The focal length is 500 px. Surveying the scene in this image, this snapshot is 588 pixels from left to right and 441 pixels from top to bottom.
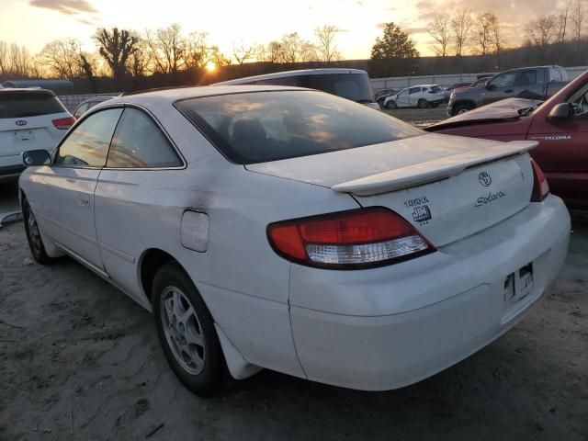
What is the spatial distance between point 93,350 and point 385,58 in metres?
74.1

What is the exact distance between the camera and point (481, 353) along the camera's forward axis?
8.96 feet

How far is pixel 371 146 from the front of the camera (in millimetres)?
2486

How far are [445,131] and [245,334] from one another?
4031 millimetres

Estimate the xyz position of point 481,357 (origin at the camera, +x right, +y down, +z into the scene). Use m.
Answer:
(1.02, 0.75, 2.70)

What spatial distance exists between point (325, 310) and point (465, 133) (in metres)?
3.90

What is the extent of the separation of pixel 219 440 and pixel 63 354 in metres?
1.41

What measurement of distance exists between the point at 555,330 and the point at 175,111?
8.23ft

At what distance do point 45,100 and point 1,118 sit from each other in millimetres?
752

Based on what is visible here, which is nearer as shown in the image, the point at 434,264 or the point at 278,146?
the point at 434,264

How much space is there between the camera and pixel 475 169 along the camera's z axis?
214cm

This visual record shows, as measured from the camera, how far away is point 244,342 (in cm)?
204

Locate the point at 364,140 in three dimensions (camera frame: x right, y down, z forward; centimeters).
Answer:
(37, -43, 262)

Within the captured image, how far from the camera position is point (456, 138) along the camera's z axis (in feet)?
9.12

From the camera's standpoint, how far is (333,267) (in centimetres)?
174

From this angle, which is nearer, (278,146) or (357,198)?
(357,198)

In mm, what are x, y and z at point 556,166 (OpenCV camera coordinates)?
(2395, -491, 4527)

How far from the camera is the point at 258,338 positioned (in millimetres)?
1960

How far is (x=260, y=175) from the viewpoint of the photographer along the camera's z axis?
6.72 feet

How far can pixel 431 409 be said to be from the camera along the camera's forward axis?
2322mm

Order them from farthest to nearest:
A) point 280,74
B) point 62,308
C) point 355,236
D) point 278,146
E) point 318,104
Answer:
point 280,74, point 62,308, point 318,104, point 278,146, point 355,236

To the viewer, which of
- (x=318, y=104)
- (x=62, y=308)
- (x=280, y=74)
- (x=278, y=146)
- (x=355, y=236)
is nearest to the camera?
(x=355, y=236)

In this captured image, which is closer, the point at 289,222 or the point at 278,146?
the point at 289,222
